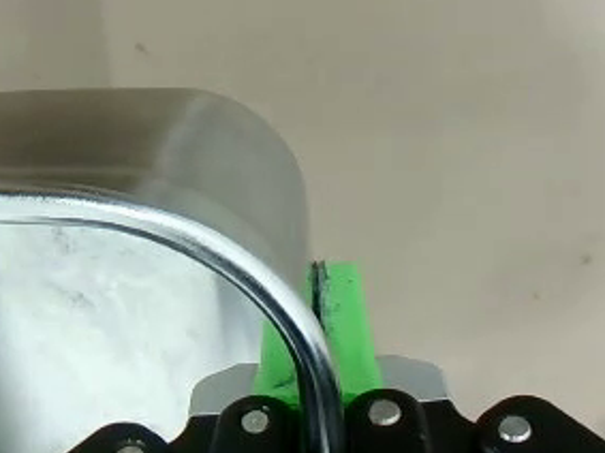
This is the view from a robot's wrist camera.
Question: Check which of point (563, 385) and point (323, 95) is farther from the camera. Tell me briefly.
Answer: Point (563, 385) is further away.

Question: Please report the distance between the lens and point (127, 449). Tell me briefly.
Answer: Estimated at 0.106 m.

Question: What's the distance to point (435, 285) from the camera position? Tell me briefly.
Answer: 0.301 m.

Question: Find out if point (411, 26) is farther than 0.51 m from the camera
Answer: No

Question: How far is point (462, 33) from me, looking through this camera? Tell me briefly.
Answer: Close to 0.254 m.

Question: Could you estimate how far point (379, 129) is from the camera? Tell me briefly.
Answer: Estimated at 0.272 m.

